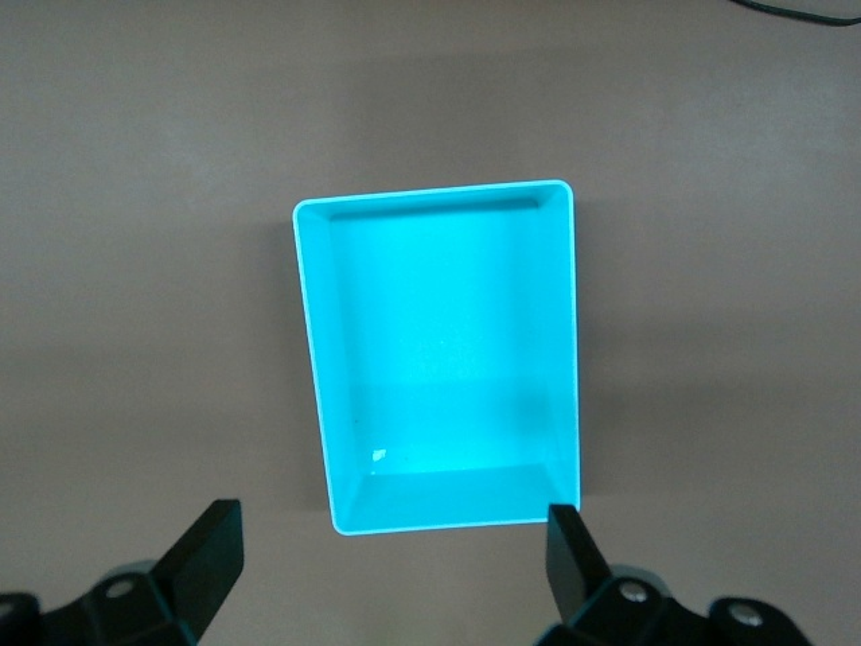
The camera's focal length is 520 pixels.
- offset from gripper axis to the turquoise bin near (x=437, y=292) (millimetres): 19 right; 49 up
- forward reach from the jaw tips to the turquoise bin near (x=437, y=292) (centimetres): 39.5
